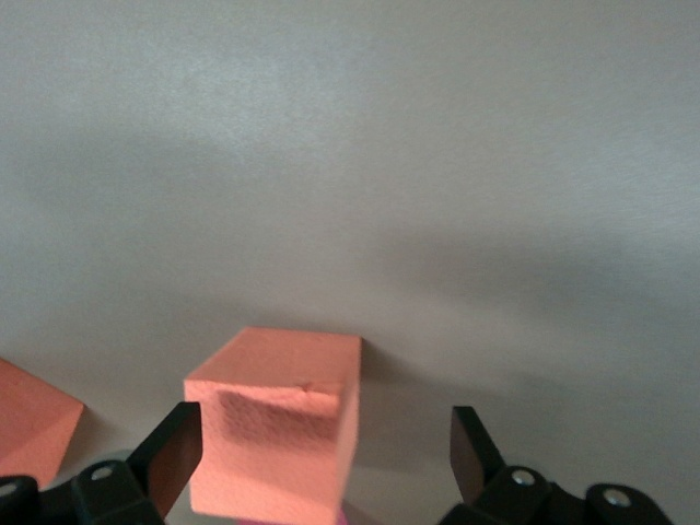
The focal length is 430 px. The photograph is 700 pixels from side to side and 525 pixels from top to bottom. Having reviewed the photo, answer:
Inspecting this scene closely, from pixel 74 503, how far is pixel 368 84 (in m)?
0.176

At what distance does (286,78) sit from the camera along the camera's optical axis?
0.190m

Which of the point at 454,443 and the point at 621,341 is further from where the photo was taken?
the point at 621,341

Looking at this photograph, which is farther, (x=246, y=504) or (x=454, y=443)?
(x=246, y=504)

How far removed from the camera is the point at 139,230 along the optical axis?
21.4 cm

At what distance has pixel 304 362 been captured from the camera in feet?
0.597

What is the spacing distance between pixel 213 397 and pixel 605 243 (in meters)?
0.178

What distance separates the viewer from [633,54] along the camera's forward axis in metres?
0.171

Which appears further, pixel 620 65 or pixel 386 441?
pixel 386 441

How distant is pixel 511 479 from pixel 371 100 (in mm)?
155

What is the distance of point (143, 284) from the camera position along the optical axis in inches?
8.68

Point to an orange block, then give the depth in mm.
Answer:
(280,432), 159 mm

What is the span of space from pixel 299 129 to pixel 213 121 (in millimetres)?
41

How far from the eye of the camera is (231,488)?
0.551 feet

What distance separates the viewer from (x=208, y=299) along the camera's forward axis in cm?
21.8

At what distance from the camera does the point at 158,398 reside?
9.25 inches

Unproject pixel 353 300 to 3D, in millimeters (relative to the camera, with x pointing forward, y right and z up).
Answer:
(208, 0, -16)

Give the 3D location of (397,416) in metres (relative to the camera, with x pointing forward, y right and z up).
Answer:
(0.218, 0.023, -0.077)
